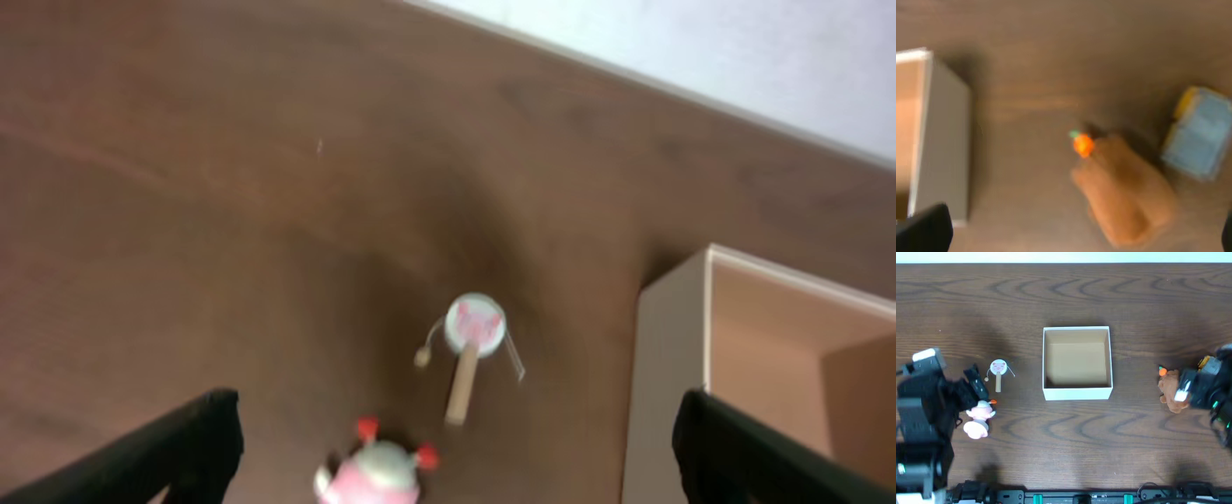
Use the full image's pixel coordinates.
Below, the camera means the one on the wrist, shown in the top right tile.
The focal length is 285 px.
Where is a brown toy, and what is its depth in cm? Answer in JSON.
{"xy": [1127, 187], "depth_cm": 26.4}
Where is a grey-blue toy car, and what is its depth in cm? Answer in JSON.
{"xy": [1203, 134], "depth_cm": 27.8}
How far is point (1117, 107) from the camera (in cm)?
37.3
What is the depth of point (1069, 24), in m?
0.43
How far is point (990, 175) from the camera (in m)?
0.36
